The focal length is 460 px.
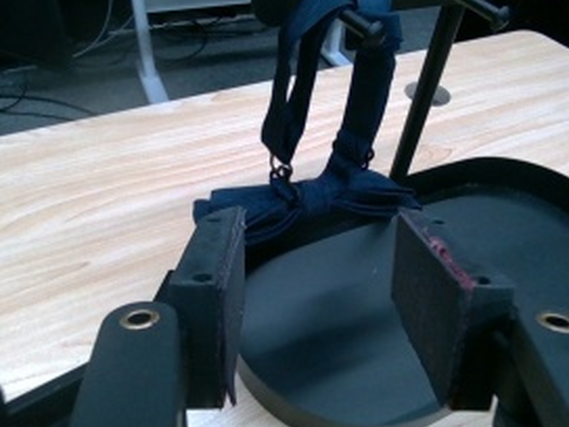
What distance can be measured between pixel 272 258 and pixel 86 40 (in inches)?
71.66

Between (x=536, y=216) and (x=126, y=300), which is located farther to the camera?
(x=536, y=216)

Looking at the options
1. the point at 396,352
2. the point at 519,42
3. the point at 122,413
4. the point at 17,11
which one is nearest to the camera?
the point at 122,413

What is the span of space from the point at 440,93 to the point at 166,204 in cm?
32.3

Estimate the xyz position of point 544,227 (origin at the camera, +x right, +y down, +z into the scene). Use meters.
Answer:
(0.205, 0.011, 0.360)

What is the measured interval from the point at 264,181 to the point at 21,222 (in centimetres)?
18.9

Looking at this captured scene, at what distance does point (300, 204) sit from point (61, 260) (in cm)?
19.1

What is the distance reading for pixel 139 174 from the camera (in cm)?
37.9

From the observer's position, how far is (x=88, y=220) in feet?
1.114

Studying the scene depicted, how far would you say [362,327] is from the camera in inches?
11.32

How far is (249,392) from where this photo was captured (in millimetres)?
256

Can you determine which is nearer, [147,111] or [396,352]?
[396,352]

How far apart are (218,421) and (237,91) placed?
33.7 centimetres

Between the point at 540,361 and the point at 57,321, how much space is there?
28.6cm

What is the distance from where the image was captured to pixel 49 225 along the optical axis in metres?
0.335

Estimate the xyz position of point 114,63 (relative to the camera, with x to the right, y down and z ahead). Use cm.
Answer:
(-65.7, -57.5, 173.9)

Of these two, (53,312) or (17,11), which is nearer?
(53,312)

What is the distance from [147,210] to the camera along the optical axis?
351mm

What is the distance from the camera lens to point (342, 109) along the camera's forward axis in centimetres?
46.5

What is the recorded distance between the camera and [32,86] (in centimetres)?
159.8

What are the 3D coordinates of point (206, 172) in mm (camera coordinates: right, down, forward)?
(-67, -34, 385)

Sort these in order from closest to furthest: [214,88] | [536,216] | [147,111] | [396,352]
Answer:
[396,352], [536,216], [147,111], [214,88]

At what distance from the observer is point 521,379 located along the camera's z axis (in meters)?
0.066
